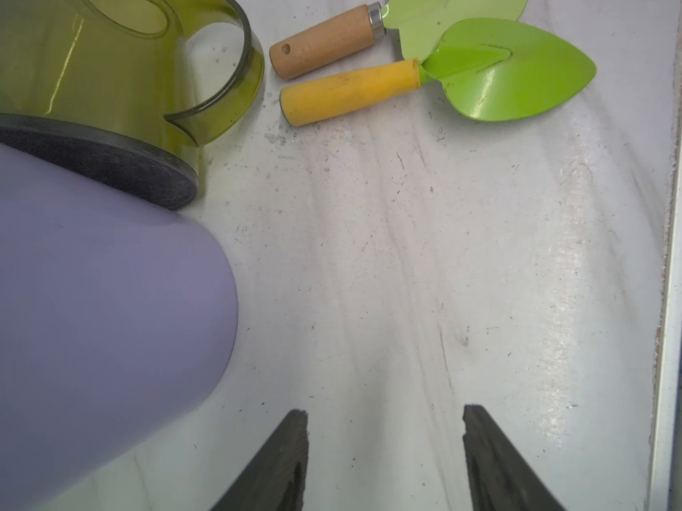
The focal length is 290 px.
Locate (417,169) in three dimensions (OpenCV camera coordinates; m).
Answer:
(0.055, -0.056, 0.196)

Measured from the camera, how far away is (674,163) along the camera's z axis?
0.493 feet

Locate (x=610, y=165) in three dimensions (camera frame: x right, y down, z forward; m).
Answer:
(0.168, -0.053, 0.160)

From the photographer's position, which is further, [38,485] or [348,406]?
[348,406]

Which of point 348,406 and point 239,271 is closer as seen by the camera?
point 348,406

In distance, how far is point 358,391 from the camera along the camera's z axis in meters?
0.197

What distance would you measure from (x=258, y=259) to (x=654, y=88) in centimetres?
28.3

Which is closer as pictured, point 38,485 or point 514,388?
point 38,485

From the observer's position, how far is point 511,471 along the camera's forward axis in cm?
6.2

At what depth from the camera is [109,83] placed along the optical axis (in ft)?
0.578

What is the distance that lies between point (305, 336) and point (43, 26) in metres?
0.215

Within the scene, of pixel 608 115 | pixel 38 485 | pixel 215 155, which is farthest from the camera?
pixel 215 155

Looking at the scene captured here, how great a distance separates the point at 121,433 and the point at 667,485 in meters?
0.294

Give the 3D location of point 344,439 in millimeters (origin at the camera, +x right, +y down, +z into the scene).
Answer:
(4, 118, 198)

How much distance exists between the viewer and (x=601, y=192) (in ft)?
0.528

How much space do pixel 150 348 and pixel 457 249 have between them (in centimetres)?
18.3

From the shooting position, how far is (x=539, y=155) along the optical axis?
6.82 inches

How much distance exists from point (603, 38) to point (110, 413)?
338mm

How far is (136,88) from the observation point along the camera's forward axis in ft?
0.602

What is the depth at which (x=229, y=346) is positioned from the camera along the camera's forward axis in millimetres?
224

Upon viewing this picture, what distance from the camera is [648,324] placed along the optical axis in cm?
14.9

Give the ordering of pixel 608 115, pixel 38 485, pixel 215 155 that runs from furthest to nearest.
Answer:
pixel 215 155
pixel 608 115
pixel 38 485

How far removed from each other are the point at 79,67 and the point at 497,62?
232 mm
